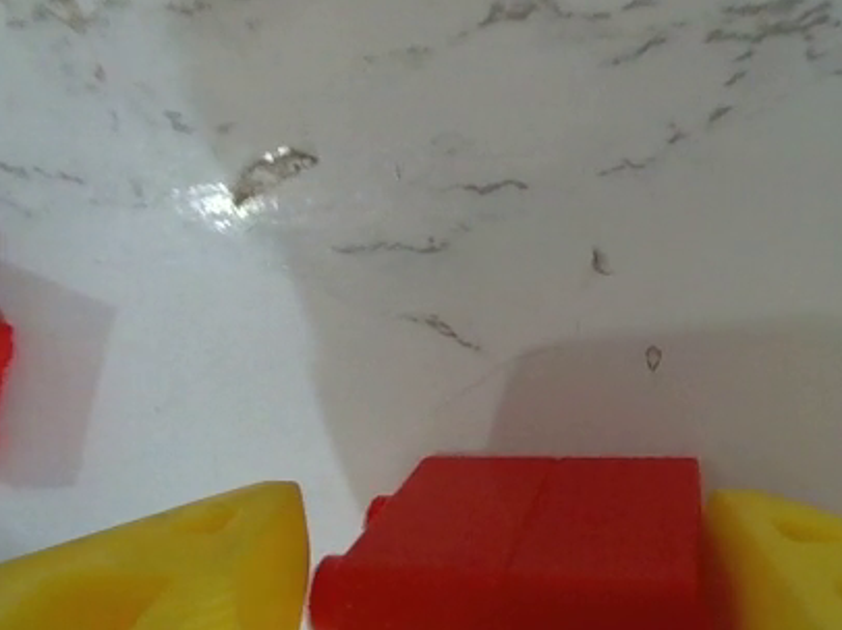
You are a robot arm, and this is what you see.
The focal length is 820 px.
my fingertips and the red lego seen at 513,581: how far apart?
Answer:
About 0.5 inches from the red lego seen at 513,581.
